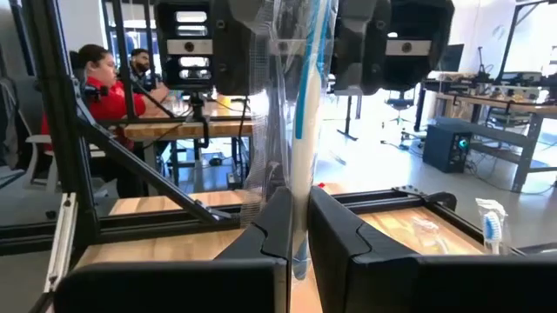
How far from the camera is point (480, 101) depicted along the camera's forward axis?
3.14m

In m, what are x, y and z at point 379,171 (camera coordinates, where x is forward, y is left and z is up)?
(3.145, -1.143, -0.202)

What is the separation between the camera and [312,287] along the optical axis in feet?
1.39

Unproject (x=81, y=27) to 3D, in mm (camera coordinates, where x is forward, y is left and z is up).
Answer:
(2897, 2035, 1315)

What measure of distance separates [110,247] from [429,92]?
4460 mm

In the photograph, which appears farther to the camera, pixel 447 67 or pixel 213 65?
pixel 447 67

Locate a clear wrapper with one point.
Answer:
[305, 114]

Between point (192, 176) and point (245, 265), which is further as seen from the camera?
point (192, 176)

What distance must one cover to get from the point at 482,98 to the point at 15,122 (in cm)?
418.8

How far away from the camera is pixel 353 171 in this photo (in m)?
3.15

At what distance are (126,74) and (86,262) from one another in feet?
4.03

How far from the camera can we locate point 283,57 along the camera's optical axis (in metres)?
0.11

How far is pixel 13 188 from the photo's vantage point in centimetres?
244.2

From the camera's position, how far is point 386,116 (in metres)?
4.82

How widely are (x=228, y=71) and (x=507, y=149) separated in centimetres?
389.2

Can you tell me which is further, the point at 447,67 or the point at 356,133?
the point at 356,133

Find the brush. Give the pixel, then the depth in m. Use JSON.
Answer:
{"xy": [300, 218], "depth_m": 0.100}

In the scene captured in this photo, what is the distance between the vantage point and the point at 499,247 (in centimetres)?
29.6

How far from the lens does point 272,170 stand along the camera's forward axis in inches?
4.64
